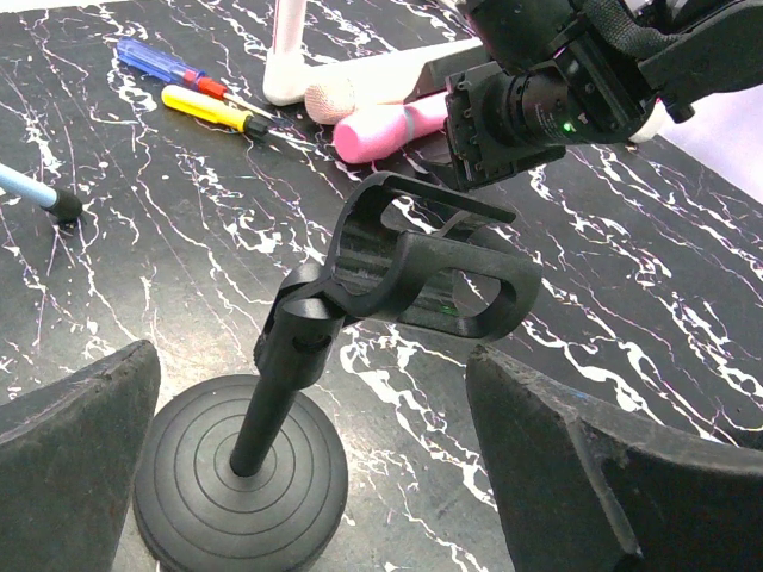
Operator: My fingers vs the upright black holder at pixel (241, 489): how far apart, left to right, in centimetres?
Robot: Left by 3.9 cm
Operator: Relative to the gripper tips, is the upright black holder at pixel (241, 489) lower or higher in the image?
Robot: Lower
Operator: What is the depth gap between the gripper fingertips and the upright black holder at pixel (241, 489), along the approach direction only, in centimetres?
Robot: 1.2 cm
